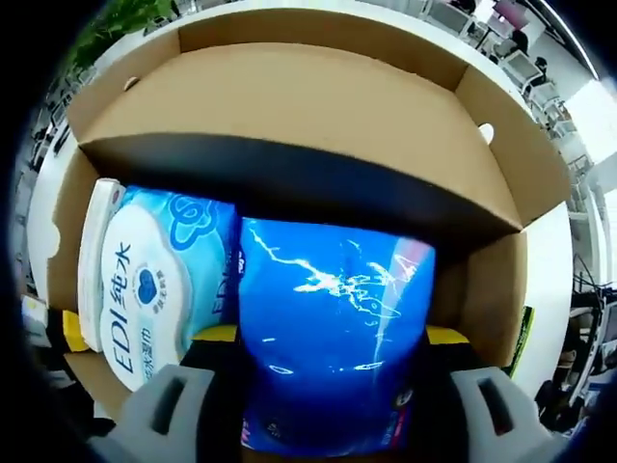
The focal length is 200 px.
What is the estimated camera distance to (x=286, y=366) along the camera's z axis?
7.5cm

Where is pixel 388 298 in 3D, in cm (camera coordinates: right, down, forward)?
(2.8, 2.7, 8.1)

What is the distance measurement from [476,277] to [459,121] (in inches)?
3.82

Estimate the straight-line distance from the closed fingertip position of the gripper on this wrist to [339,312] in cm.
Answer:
5.2

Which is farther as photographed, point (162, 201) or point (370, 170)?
point (162, 201)

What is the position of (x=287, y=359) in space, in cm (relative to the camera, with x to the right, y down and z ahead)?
(-1.6, 5.4, 7.6)

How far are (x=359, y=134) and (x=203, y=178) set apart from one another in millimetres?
73

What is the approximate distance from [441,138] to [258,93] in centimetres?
8.6

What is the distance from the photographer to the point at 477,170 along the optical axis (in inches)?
2.80

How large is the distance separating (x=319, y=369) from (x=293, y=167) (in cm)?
8.4

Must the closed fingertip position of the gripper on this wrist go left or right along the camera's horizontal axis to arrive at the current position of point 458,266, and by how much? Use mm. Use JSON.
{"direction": "right", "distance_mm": 67}

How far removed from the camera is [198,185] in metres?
0.090

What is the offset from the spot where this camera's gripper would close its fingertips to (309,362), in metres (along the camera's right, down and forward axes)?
(-0.017, 0.000, -0.051)

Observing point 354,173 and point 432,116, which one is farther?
point 432,116

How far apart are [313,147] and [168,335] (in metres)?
0.101

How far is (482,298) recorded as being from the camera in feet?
0.244

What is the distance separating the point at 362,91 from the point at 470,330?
0.446 feet

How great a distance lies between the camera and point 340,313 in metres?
0.081

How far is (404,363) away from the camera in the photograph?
0.077 metres

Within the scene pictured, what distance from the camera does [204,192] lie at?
0.303ft

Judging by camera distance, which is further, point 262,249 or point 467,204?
point 262,249

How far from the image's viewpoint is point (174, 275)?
0.237 feet

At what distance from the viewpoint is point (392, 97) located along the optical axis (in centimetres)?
8.7

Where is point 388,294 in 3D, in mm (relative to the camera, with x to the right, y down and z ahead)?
(28, 25, 81)
